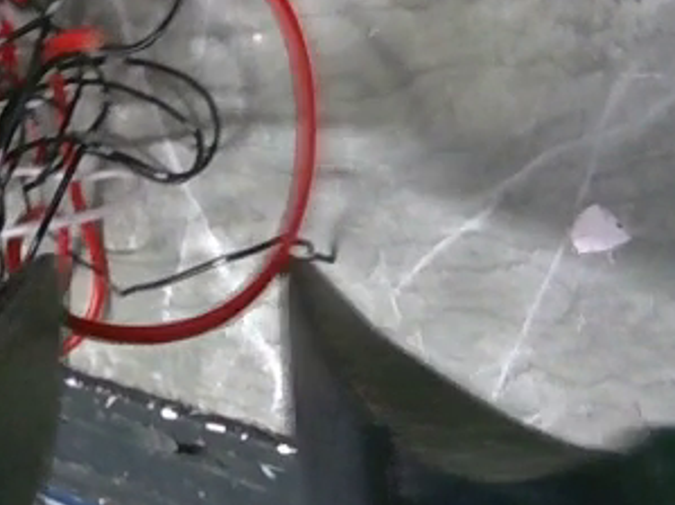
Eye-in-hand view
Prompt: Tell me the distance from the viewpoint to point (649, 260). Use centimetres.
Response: ~15.4 cm.

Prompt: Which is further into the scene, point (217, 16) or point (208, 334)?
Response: Point (208, 334).

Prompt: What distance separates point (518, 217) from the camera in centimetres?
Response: ~16.1 cm.

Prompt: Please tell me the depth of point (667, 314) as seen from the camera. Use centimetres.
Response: ~15.8 cm.

